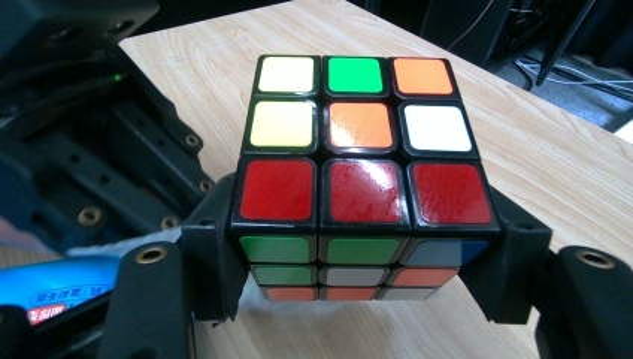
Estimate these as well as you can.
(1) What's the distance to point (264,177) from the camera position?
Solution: 2.9 inches
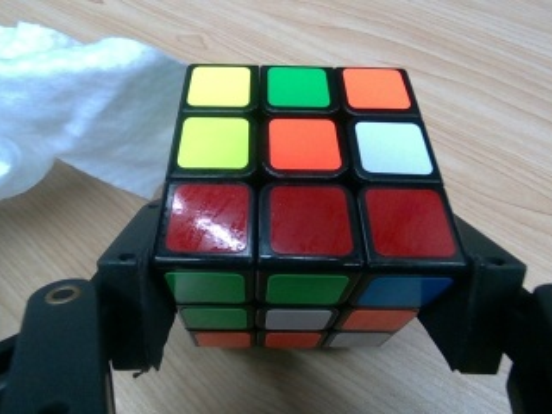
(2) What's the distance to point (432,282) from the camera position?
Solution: 2.8 inches
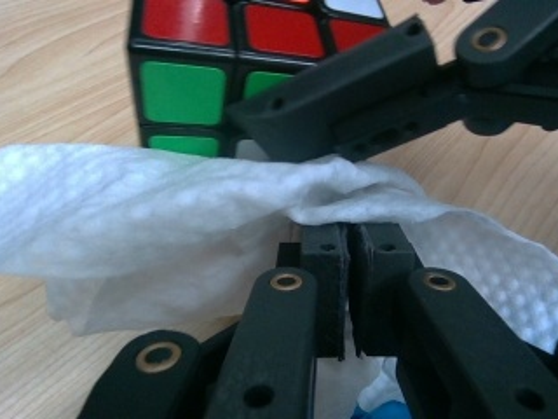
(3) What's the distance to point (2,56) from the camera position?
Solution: 8.6 inches
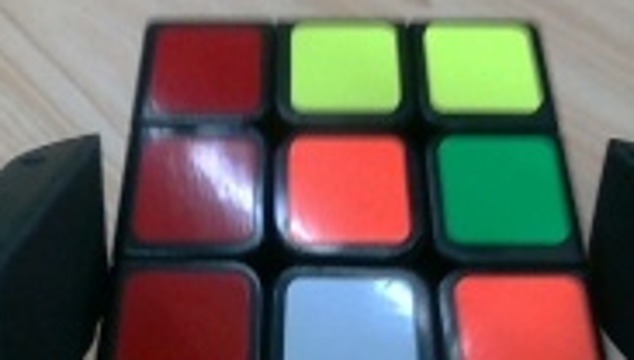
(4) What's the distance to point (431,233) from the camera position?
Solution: 3.2 inches
